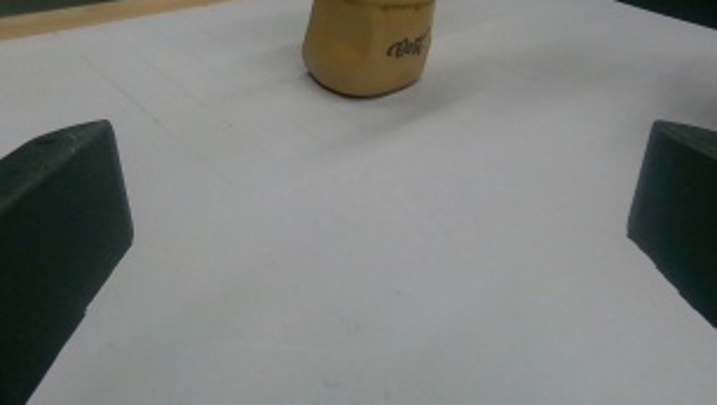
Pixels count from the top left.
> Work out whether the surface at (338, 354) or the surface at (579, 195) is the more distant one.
the surface at (579, 195)
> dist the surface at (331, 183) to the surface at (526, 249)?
approximately 9.4 cm
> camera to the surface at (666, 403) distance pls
approximately 17.4 cm
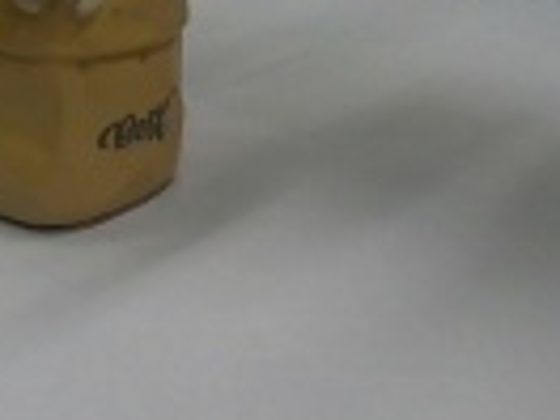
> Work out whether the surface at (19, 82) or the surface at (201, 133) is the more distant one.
the surface at (201, 133)
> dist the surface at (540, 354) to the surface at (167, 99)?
approximately 14.7 cm
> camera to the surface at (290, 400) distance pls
approximately 24.5 cm
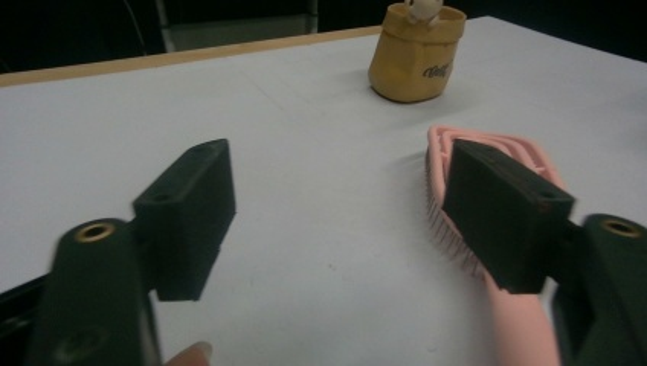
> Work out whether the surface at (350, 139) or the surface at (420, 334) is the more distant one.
the surface at (350, 139)
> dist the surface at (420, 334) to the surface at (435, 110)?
approximately 23.5 cm
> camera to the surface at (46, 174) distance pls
approximately 21.7 cm
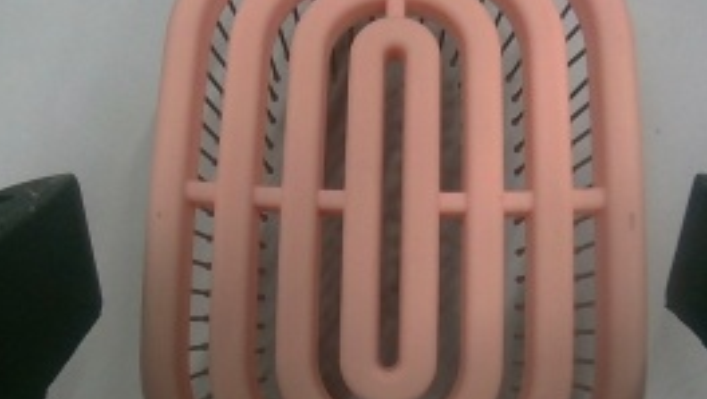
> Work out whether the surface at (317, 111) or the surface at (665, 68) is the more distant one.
the surface at (665, 68)
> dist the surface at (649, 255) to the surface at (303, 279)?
approximately 7.4 cm
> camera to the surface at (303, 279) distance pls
approximately 8.9 cm
